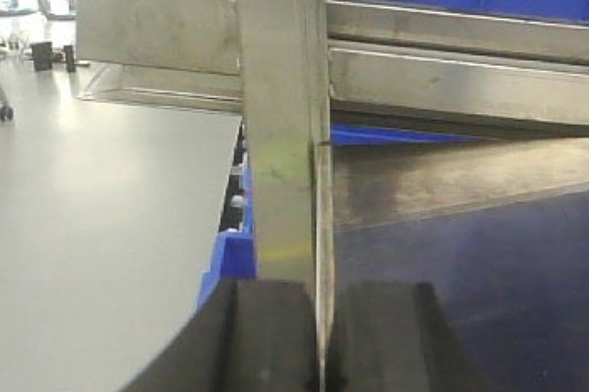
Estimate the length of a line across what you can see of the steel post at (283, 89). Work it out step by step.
Physical size ≈ 6.0 cm
Opposite edges: (243, 91), (328, 88)
Size in the image = √((328 − 243)² + (91 − 88)²) = 85 px
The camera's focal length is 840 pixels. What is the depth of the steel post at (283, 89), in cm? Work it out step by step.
Distance from the camera = focal length × physical size / size in the image = 840 × 6.0 / 85 = 59.3 cm
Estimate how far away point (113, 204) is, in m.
2.169
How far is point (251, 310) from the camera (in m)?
0.107
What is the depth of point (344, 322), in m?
0.102
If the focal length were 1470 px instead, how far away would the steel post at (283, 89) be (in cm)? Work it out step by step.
Distance from the camera = focal length × physical size / size in the image = 1470 × 6.0 / 85 = 103.8 cm
